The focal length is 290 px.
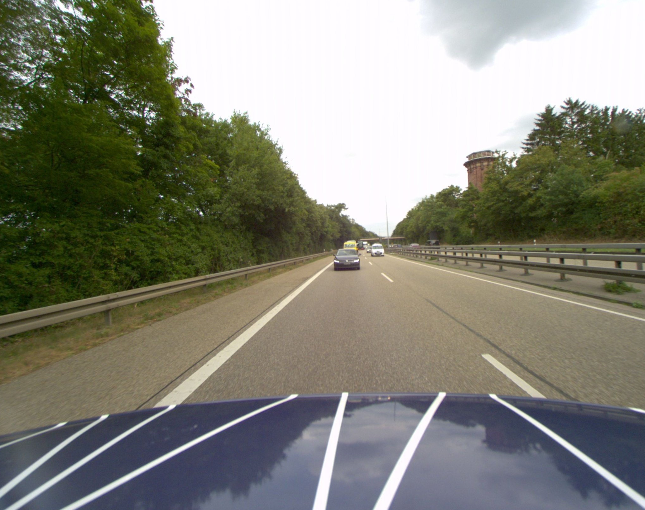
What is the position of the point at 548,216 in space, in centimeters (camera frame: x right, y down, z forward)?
(2849, -488, 3382)

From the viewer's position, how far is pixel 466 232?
65415 millimetres

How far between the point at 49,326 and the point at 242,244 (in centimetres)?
1549

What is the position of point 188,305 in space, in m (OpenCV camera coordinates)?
(-3.97, 1.50, 8.99)

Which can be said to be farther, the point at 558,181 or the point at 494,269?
the point at 558,181

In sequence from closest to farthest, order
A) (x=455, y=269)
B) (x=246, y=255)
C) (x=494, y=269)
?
1. (x=494, y=269)
2. (x=455, y=269)
3. (x=246, y=255)

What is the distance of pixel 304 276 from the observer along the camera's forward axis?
16.7 metres

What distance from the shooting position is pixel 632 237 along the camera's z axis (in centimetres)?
2271

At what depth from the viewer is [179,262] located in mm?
13094

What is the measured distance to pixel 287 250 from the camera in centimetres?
3423

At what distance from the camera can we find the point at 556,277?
10.0 m

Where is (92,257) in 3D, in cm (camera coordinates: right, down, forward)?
(-784, 6, 1057)

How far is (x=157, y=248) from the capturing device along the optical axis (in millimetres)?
11780

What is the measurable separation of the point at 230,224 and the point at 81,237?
35.5 ft

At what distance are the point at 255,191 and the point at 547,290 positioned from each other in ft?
56.1

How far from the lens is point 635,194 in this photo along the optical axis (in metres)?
22.3

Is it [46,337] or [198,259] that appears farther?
[198,259]

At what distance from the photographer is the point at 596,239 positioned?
26.2 metres

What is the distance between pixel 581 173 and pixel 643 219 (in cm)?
1088

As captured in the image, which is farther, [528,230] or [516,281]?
[528,230]

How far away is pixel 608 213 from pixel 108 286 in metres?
37.4

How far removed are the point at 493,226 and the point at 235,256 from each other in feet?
156

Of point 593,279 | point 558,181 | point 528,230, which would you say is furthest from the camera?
point 528,230
